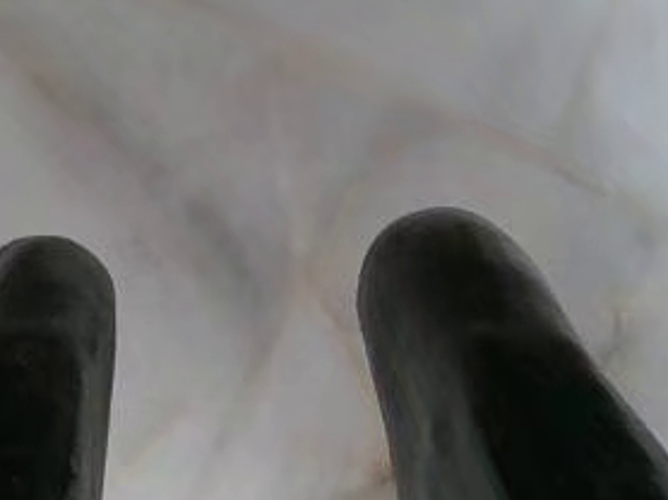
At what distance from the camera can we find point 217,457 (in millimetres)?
658

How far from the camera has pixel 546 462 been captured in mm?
67

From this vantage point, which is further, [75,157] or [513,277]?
[75,157]

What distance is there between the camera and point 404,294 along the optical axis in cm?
9.4

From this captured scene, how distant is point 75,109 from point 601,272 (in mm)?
375

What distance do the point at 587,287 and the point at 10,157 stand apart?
40.4 centimetres

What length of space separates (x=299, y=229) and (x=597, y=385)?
597 millimetres

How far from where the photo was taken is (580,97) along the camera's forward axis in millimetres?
682

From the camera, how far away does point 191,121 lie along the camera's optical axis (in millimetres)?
671

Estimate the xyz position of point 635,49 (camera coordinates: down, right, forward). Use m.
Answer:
(-0.135, 0.199, 0.686)

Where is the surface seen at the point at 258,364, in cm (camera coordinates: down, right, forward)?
(7.8, -5.3, 66.2)

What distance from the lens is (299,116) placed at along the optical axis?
0.674 meters

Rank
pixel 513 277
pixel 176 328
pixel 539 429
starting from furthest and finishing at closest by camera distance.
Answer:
pixel 176 328 → pixel 513 277 → pixel 539 429

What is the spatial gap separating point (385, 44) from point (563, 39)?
119 mm

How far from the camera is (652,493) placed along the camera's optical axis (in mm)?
65

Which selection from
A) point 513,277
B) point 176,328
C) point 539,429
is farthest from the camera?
point 176,328

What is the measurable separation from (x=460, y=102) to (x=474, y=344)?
0.612 metres

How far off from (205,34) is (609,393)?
633mm

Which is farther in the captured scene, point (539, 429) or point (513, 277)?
point (513, 277)

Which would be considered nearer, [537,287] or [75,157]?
[537,287]

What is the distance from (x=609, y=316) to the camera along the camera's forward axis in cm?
67.3

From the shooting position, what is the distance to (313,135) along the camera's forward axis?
2.208 feet

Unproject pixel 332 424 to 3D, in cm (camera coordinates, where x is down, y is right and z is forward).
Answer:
(11.7, -0.3, 66.3)
